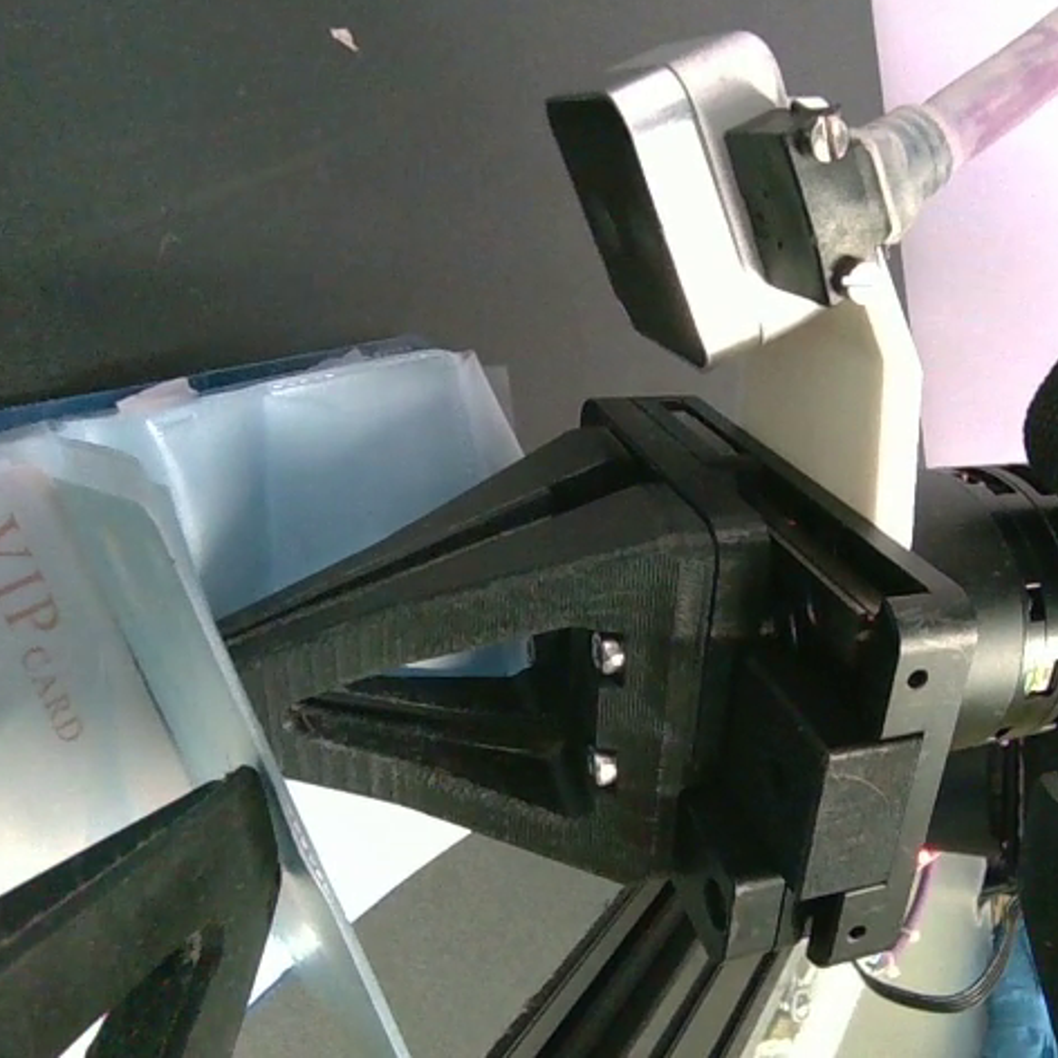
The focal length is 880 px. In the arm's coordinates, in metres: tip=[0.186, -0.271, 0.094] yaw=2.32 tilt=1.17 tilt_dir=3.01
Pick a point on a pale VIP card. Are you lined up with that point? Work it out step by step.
Pale VIP card: at (50, 754)
Where the gripper would land, going straight down: (160, 782)
Error right in the image: about -0.024 m
Error up in the image: about 0.006 m
Image right, in the arm's axes = (cos(yaw), sin(yaw)) = (cos(2.32), sin(2.32)) = (-0.681, 0.732)
Image up, in the arm's axes = (-sin(yaw), cos(yaw)) = (-0.732, -0.681)
Move = error right * image right + error up * image up = -0.024 * (-0.681, 0.732) + 0.006 * (-0.732, -0.681) = (0.012, -0.022) m
Target = tip + move = (0.186, -0.271) + (0.012, -0.022) = (0.198, -0.293) m
Length of the move = sqrt(0.012^2 + (-0.022)^2) = 0.025 m
Lined up (within 0.02 m)? 0.025 >= 0.02, so no
